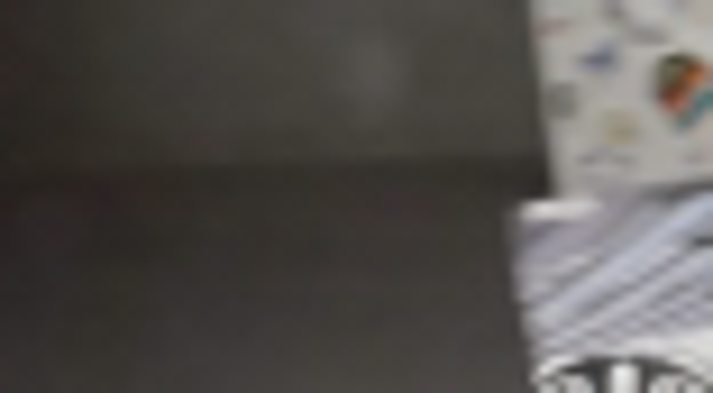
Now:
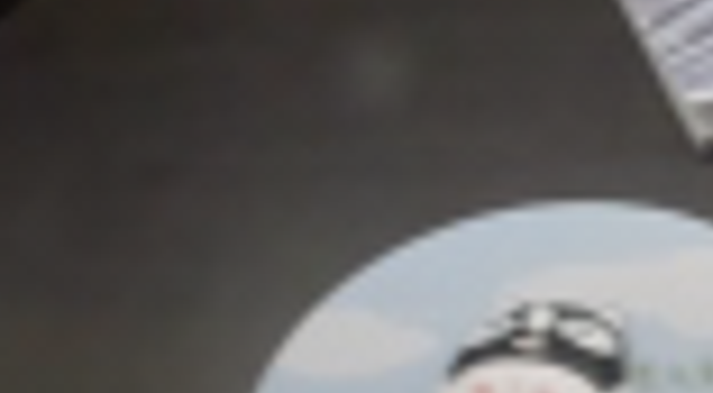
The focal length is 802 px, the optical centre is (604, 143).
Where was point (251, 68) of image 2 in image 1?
[167, 305]
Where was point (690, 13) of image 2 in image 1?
[580, 285]
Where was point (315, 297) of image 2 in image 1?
out of view
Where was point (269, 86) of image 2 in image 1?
[180, 329]
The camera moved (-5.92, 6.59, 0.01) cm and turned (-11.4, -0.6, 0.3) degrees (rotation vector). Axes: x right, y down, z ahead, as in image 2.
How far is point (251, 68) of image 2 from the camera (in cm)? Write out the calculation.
Match in image 1: (167, 305)
Lens distortion: too large to triangulate
Depth ≈ 50.5 cm
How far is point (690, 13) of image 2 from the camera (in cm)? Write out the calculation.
Match in image 1: (580, 285)
Lens distortion: small
With the camera's turn undone = (580, 285) rotated by (11.4, 0.6, -0.3) degrees = (589, 124)
Parallax in y = 124 - 13 = 111 px
Pixels from centre = 124 - 143 = -19 px
Depth = (focal length * move down - pixels from centre * move ahead) / parallax = (802 * 6.59 - (-19) * 0.01) / 111 = (5285.18 - (-0.19)) / 111 = 5285.37 / 111 = 47.6 cm
